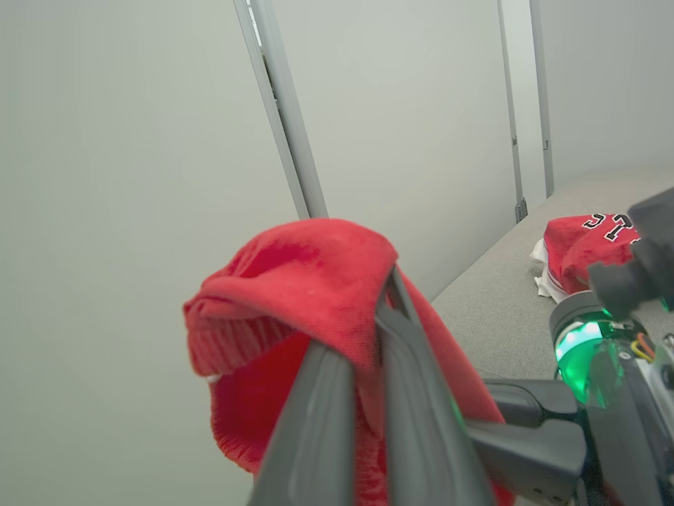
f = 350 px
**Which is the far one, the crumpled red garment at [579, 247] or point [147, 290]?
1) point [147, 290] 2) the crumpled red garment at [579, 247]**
1

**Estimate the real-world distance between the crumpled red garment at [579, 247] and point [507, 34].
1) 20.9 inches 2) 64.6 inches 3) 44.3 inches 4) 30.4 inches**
3

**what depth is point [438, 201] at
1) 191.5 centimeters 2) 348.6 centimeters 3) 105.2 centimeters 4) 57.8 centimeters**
3

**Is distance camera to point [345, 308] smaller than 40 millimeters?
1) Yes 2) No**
2

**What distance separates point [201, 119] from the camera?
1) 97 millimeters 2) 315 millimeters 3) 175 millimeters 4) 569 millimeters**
4

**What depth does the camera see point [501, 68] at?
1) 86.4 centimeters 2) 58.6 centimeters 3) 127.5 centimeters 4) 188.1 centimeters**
3

